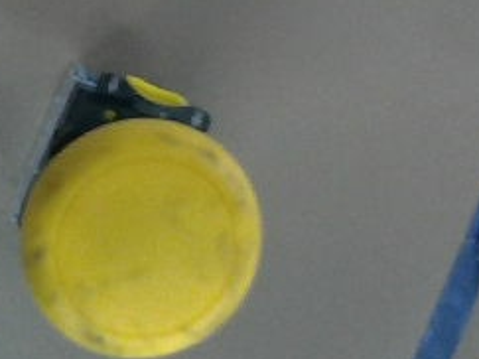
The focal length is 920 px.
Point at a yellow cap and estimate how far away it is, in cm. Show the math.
Location: (142, 241)
Opposite edges: (22, 238), (261, 238)
Size in the image = 261 - 22 = 239 px
Actual size ~ 4.0 cm
Depth = focal length * actual size / size in the image = 920 * 4.0 / 239 = 15.4 cm
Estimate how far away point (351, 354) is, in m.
0.232
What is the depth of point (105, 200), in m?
0.151
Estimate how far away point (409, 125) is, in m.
0.229
